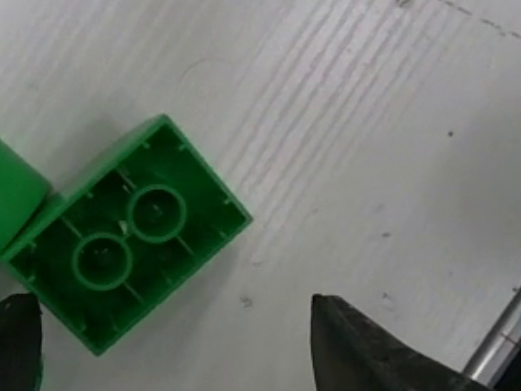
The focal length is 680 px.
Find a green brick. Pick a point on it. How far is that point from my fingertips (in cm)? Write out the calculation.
Where the fingertips would meet: at (170, 304), depth ≈ 14.9 cm
Green brick: at (117, 242), depth ≈ 14.7 cm
Ahead = object depth − fingertip depth = 14.7 − 14.9 = -0.2 cm
Right of the fingertips ≈ -1.1 cm
Down from the fingertips ≈ -1.4 cm
Total distance = √(ahead² + right² + down²) = √((-0.2)² + (-1.1)² + (-1.4)²) = 1.8 cm
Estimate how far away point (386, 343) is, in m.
0.109
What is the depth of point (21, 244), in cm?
14.2
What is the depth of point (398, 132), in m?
0.183
